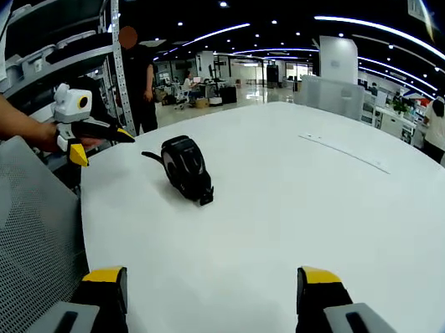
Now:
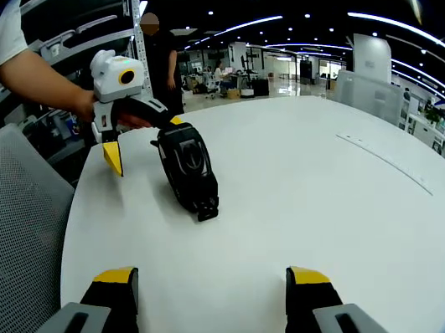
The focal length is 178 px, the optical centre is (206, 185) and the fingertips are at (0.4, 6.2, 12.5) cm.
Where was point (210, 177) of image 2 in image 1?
[205, 174]
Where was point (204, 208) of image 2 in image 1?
[203, 195]
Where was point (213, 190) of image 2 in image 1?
[208, 183]
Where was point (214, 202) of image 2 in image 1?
[209, 190]
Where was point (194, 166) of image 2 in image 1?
[197, 166]
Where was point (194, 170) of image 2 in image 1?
[196, 169]
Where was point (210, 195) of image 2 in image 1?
[206, 186]
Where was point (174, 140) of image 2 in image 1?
[179, 148]
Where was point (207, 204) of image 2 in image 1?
[205, 192]
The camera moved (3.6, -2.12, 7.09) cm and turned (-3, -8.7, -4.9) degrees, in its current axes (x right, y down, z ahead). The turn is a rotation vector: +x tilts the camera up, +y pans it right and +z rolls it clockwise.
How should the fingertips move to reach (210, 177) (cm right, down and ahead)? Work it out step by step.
Match in image 1: (205, 174)
Lens distortion: small
With the camera's turn undone = (205, 174) rotated by (3, 8.7, 4.9) degrees = (234, 166)
Disparity in x = 234 - 210 = 24 px
Pixels from centre = 234 - 206 = 28 px
Depth = (focal length * move right - pixels from centre * move ahead) / disparity = (178 * 3.6 - 28 * 7.09) / 24 = (640.8 - 198.52) / 24 = 442.28 / 24 = 18.4 cm
Right of the camera = (x - centre x) * depth / focal length = (210 - 206) * 18.4 / 178 = 0.4 cm
Down from the camera = (y - centre y) * depth / focal length = (177 - 185) * 18.4 / 178 = -0.8 cm
From the fingertips = (right, down, depth) - fingertips = (0.4, -0.8, 18.4) - (0.4, 6.2, 12.5) = (0.0, -7.0, 5.9) cm
Between the fingers? no
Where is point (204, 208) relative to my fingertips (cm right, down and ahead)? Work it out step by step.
Match in image 1: (203, 195)
Lens distortion: small
With the camera's turn undone = (203, 195) rotated by (3, 8.7, 4.9) degrees = (230, 187)
Disparity in x = 230 - 204 = 26 px
Pixels from centre = 230 - 206 = 24 px
Depth = (focal length * move right - pixels from centre * move ahead) / disparity = (178 * 3.6 - 24 * 7.09) / 26 = (640.8 - 170.16) / 26 = 470.64 / 26 = 18.1 cm
Right of the camera = (x - centre x) * depth / focal length = (204 - 206) * 18.1 / 178 = -0.2 cm
Down from the camera = (y - centre y) * depth / focal length = (208 - 185) * 18.1 / 178 = 2.3 cm
From the fingertips = (right, down, depth) - fingertips = (-0.2, 2.3, 18.1) - (0.4, 6.2, 12.5) = (-0.6, -3.9, 5.6) cm
Between the fingers? no
